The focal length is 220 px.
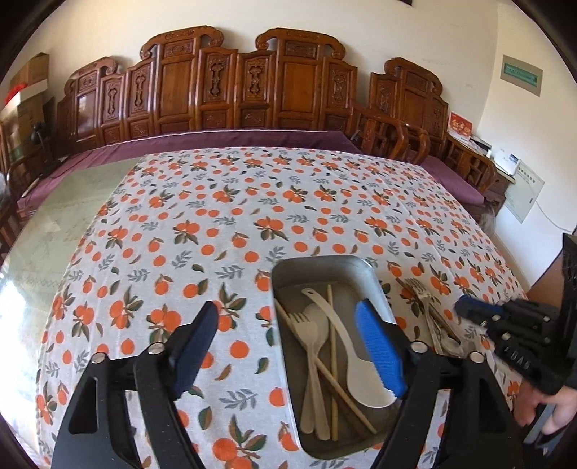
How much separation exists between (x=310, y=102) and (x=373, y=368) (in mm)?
1291

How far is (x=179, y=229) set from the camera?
0.34 m

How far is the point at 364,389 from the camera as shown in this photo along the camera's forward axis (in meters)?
0.18

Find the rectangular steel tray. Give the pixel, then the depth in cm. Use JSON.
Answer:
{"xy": [375, 284], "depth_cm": 24.0}

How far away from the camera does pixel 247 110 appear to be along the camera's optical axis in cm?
105.7

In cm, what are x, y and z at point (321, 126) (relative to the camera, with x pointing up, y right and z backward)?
(70.1, 19.6, -116.0)

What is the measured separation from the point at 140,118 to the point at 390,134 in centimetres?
136.4

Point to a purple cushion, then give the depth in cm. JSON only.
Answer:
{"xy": [224, 141], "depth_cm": 92.1}

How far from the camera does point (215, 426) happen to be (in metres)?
0.15

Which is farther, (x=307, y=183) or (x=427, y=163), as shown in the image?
(x=427, y=163)

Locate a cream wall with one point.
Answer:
(324, 21)

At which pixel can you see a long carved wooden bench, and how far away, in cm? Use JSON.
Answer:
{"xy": [252, 83], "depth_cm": 97.6}

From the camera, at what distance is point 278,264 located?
0.787ft

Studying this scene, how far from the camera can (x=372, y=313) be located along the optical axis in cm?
10.6

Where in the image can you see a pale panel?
[524,189]

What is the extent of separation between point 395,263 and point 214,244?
289 mm

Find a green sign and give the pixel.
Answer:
(522,75)

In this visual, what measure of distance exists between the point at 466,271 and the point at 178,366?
488 millimetres

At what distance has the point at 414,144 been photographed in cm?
83.4

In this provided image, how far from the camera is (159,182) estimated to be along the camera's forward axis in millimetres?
437

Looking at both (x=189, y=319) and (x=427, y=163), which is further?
(x=427, y=163)

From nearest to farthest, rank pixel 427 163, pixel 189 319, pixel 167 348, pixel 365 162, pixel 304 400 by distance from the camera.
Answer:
pixel 167 348
pixel 304 400
pixel 189 319
pixel 365 162
pixel 427 163

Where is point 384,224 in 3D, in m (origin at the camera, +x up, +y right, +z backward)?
(0.042, 0.190, -0.409)
